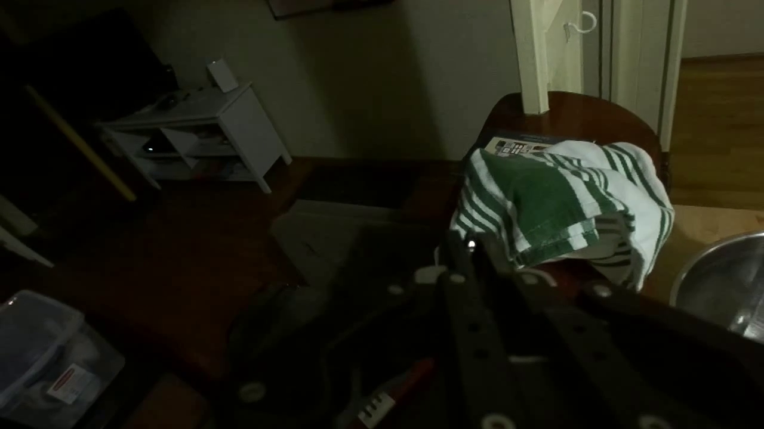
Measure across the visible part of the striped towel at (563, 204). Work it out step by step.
True span: about 22.0 cm
Edges: (464, 186), (672, 224)
Span in pixels = sqrt((672 - 464)^2 + (224 - 186)^2) = 211 px
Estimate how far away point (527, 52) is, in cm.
68.6
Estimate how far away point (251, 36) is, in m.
2.457
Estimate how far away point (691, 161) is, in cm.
193.4
